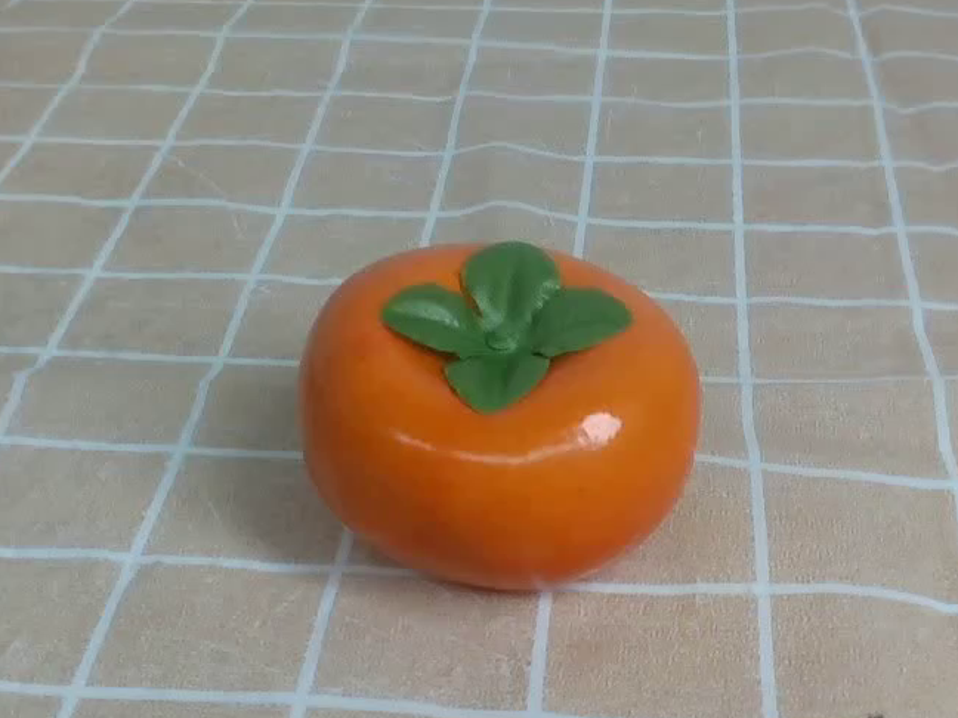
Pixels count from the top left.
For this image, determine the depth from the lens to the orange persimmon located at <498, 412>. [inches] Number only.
10.6

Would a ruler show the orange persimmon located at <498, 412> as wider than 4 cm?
yes

